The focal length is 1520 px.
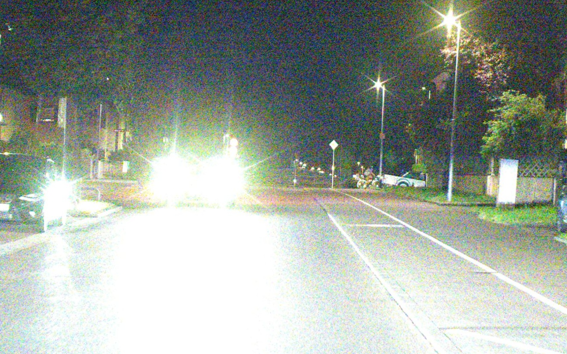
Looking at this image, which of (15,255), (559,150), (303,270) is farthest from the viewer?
(559,150)

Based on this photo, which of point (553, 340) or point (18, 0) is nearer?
point (553, 340)

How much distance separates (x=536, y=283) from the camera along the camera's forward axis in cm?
1851

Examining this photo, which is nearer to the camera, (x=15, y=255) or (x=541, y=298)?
(x=541, y=298)

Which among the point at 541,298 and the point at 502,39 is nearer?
the point at 541,298

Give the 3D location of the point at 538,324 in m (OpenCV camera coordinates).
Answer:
(2.32, 1.33, 13.74)

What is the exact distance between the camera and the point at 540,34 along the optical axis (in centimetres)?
5183

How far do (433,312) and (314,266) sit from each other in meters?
6.60

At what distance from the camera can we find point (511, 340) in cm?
1251

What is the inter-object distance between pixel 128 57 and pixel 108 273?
18995 mm

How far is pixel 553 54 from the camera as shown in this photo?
52.2 metres

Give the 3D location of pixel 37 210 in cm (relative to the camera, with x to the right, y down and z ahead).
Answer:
(-453, 62, 2804)

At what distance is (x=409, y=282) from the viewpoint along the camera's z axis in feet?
60.8

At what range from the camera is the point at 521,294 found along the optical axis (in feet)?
56.5

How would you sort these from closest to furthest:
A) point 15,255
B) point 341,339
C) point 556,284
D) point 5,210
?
point 341,339, point 556,284, point 15,255, point 5,210

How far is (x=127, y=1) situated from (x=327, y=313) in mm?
25191

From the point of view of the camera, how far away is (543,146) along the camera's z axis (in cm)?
4958

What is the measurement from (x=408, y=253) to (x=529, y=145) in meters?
26.2

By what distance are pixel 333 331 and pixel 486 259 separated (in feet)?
33.9

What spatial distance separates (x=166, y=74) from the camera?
56.9 metres

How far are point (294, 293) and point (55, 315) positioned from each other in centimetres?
363

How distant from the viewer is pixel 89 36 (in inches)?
1507

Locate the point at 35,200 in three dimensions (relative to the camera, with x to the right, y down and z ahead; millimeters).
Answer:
(-4574, 436, 28096)
